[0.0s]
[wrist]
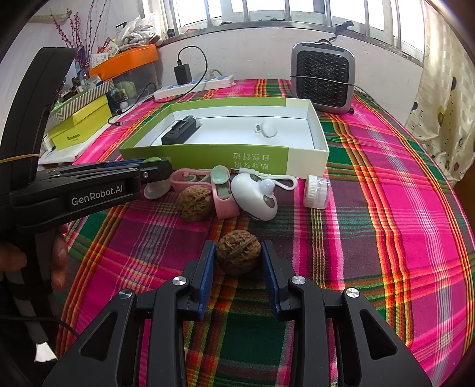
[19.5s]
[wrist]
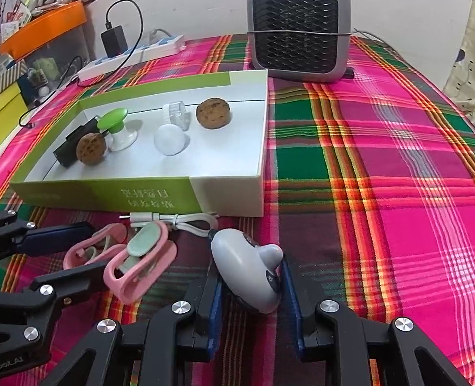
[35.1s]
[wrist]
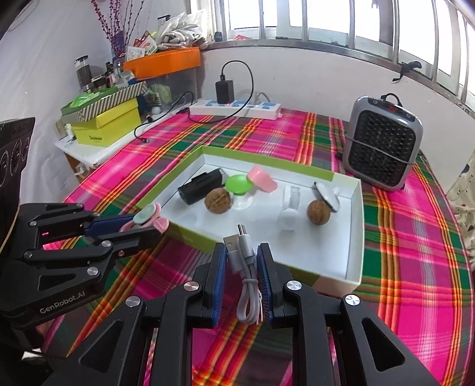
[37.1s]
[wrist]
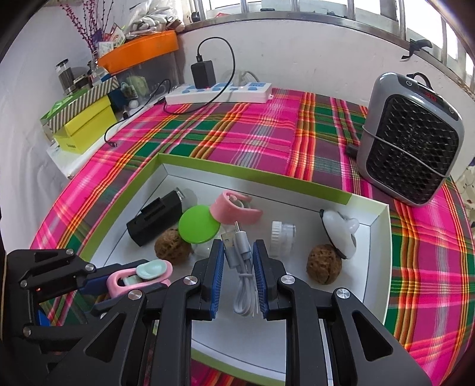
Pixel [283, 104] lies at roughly 32 cm from the camera.
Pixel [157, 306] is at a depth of 6 cm.
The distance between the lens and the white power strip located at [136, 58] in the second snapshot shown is 42 cm.
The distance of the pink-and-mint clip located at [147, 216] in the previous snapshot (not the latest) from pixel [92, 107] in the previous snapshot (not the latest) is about 43 cm.
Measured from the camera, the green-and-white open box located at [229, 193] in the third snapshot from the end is 14 cm away.
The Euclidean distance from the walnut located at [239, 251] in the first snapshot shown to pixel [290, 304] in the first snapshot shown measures 5 cm.
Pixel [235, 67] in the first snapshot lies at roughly 52 cm from the camera.
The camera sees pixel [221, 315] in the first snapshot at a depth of 10 cm.
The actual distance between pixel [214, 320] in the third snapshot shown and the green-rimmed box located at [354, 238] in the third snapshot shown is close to 17 cm.
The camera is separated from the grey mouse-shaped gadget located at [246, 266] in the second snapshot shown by 10 cm.
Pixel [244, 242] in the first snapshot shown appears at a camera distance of 11 cm.
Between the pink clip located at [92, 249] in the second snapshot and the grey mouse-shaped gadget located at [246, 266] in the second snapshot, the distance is 11 cm.
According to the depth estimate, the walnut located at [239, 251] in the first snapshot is 11 cm from the camera.
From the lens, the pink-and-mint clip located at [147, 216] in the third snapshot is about 14 cm away.
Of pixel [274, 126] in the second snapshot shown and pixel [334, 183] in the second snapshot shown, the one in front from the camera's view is pixel [334, 183] in the second snapshot shown.
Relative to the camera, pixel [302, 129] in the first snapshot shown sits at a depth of 23 cm.
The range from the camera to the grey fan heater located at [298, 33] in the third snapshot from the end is 22 cm.
